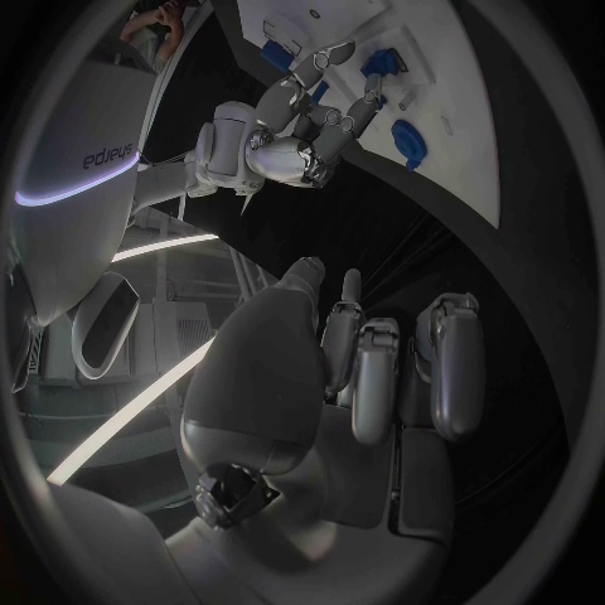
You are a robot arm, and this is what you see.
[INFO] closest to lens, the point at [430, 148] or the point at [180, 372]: The point at [430, 148]
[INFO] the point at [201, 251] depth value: 2779 millimeters
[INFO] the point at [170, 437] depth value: 1099 millimeters
